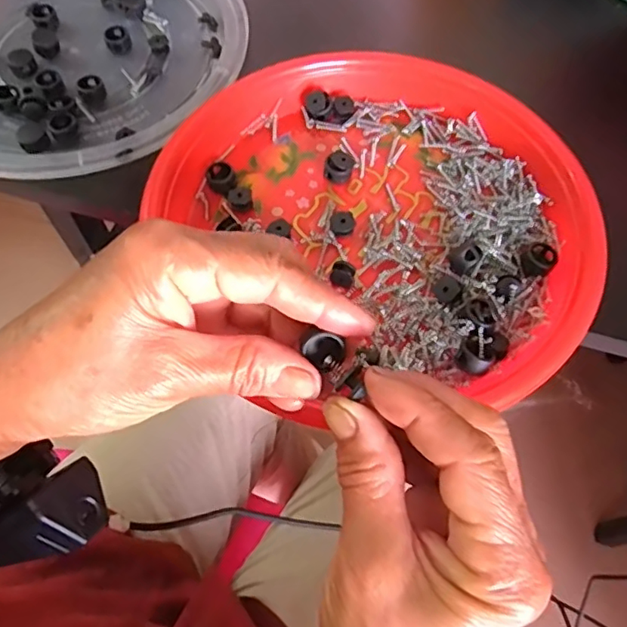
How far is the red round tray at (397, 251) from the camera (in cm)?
31.4
